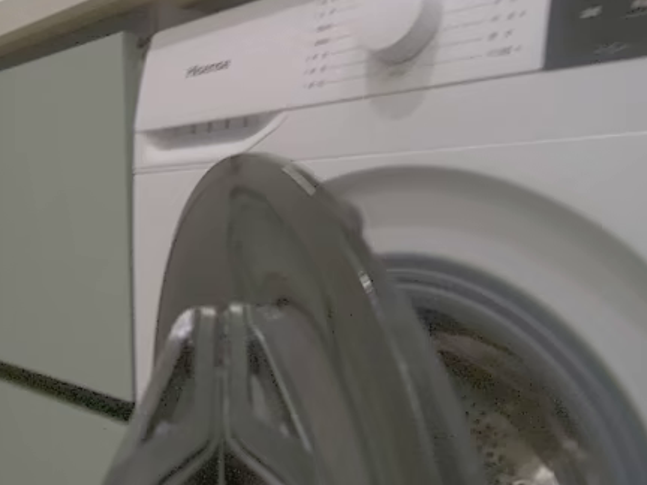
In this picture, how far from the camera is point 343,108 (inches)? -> Somewhere near 21 in.
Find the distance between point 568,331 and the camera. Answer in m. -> About 0.45 m.
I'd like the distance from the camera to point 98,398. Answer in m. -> 0.78 m from the camera.
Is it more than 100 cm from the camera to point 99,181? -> No
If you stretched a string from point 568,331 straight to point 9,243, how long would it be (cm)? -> About 69 cm apart.
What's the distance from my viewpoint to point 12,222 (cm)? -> I'd estimate 87 cm.
